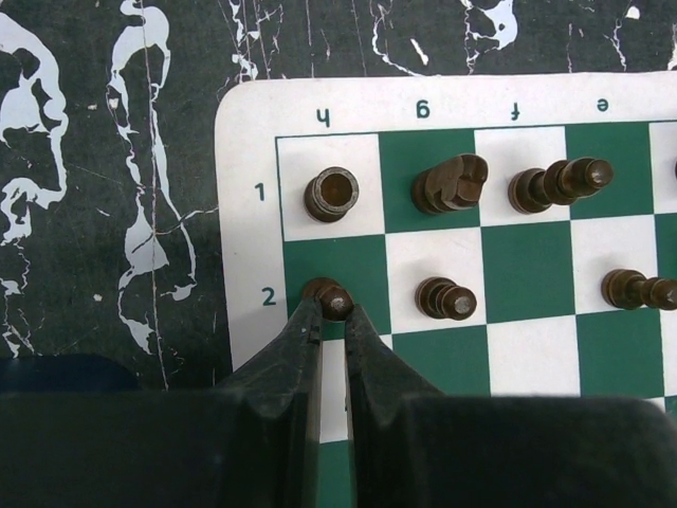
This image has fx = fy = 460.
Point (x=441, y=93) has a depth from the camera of 17 cm.
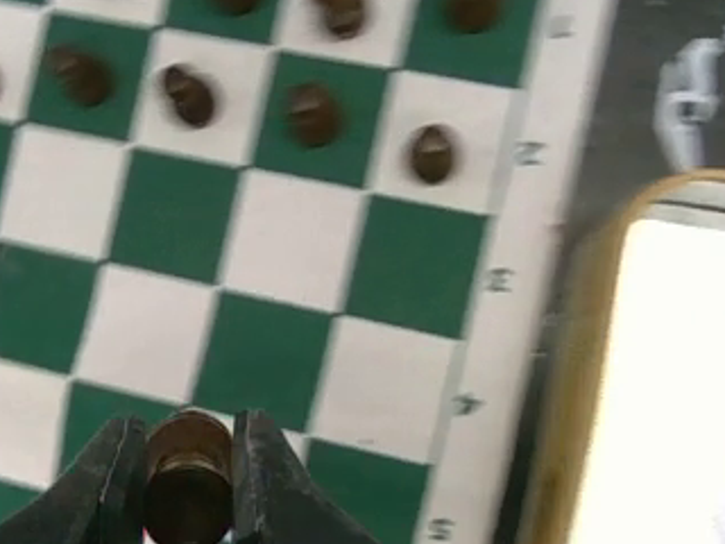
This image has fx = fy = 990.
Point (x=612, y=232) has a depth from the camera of 24 cm.
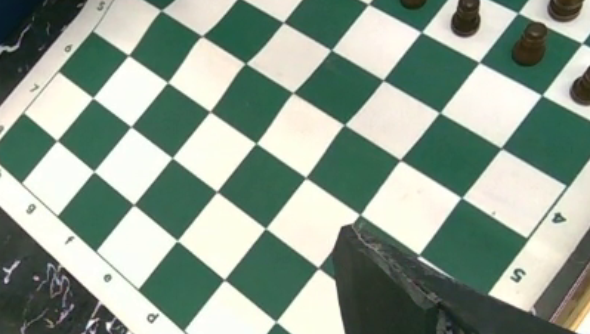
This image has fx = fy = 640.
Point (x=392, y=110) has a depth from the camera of 38 cm.
